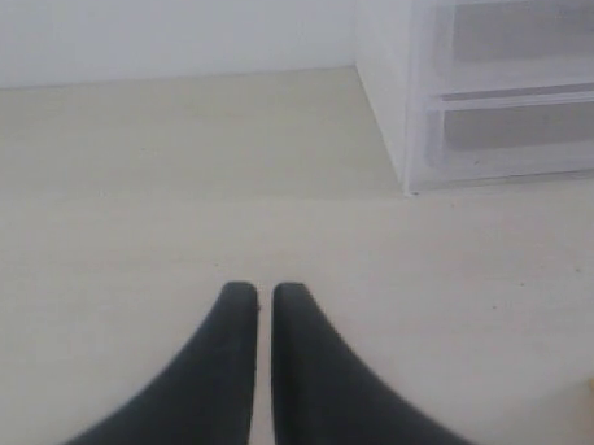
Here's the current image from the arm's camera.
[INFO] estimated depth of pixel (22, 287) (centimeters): 42.0
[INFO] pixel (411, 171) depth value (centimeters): 48.1
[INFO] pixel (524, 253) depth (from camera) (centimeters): 43.0
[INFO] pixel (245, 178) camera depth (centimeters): 51.5
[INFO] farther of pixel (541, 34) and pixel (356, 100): pixel (356, 100)
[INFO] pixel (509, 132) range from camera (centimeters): 47.6
